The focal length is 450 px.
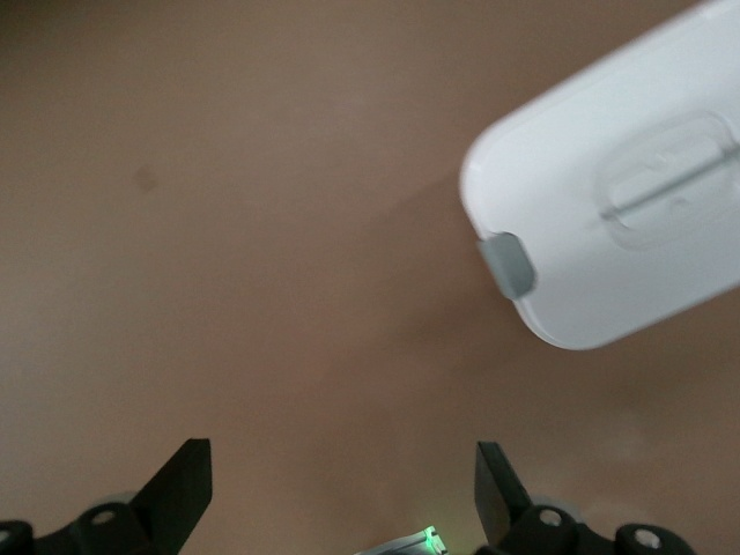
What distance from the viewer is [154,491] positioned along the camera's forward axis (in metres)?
0.12

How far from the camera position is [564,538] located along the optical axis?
0.320ft

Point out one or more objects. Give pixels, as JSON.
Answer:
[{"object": "box", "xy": [601, 197]}]

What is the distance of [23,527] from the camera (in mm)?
98

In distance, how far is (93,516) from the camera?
103 mm

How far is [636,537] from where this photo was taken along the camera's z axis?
0.10 m

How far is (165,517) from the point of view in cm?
11.8

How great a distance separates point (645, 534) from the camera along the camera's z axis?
0.10 metres
